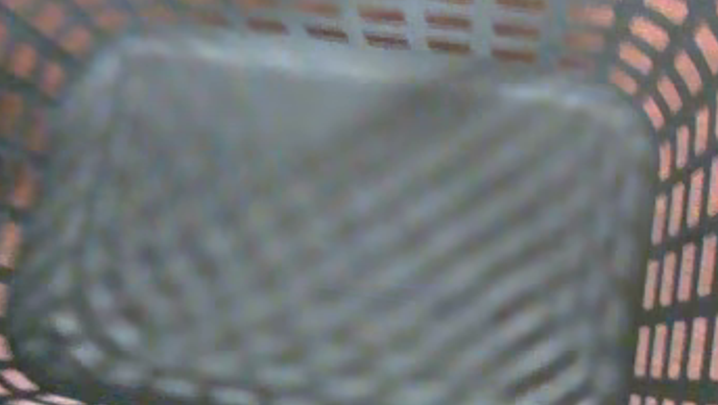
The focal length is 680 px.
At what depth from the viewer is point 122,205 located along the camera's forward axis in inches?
16.86

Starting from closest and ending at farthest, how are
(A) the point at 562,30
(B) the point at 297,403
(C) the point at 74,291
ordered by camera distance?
(A) the point at 562,30 → (B) the point at 297,403 → (C) the point at 74,291

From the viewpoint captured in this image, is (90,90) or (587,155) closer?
(587,155)

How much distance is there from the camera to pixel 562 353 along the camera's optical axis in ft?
1.187

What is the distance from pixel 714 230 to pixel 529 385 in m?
0.135

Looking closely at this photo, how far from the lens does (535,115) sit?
0.397 m

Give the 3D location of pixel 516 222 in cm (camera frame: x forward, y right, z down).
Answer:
(38.4, 9.1, 1.2)

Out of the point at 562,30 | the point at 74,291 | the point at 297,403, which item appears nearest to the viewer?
the point at 562,30

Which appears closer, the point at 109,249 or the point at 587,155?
the point at 587,155

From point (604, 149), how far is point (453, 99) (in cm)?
9.3

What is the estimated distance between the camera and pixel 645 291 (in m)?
0.344

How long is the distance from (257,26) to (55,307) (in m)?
0.208

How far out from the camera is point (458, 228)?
1.275 feet

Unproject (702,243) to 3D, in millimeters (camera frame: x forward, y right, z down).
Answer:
(287, 152, 18)

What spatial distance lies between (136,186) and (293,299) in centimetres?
12.3

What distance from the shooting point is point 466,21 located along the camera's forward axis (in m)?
0.362

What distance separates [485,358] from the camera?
368 mm

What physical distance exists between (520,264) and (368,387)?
0.111 m

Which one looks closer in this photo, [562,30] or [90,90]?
[562,30]

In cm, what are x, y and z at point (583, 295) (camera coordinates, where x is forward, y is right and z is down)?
(36.8, 12.6, 5.2)

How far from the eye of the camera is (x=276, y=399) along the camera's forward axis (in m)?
0.383

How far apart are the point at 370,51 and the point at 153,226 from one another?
168 millimetres

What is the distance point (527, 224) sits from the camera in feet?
1.255
